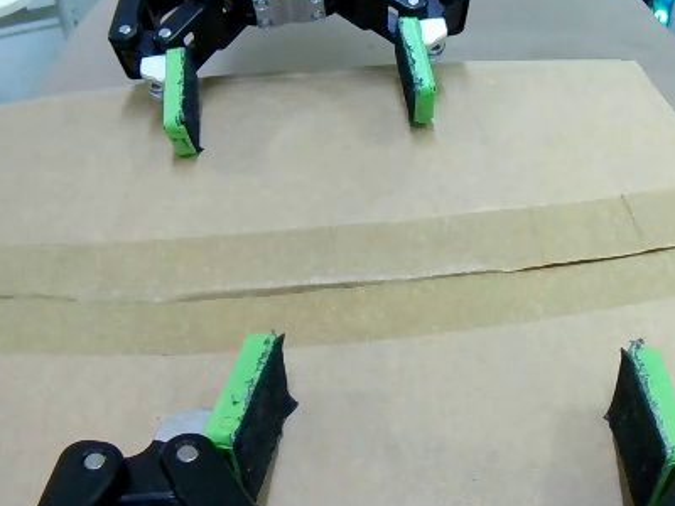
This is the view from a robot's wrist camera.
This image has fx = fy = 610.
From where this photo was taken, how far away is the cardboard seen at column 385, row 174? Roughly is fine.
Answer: 215 mm.
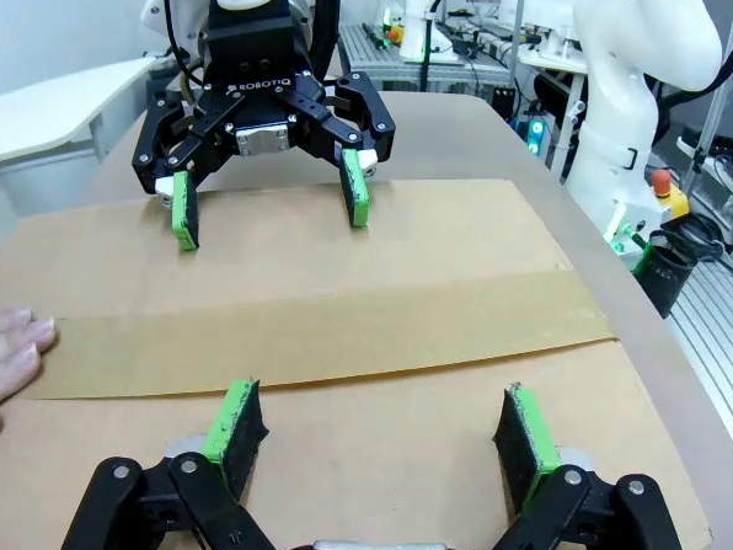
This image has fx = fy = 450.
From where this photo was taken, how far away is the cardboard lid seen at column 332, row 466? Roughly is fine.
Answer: 137 mm.
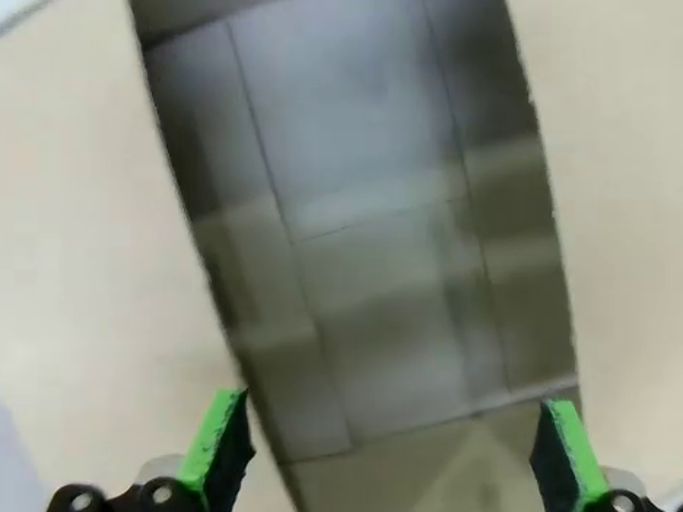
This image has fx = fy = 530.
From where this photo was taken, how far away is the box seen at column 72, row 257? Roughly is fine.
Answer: 175 mm.
